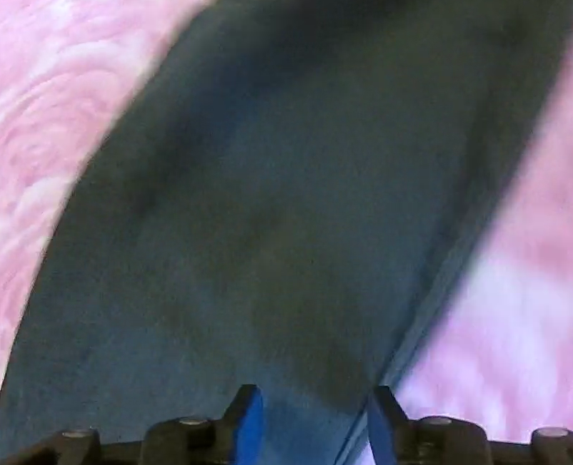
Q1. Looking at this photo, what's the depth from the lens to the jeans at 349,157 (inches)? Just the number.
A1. 8.2

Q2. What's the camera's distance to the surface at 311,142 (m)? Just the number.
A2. 0.217

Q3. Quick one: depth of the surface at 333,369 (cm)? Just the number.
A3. 18.7

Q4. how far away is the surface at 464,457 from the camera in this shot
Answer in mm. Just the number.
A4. 85

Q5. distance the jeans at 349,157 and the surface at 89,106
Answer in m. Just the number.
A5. 0.176

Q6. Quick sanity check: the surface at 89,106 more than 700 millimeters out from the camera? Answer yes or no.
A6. no

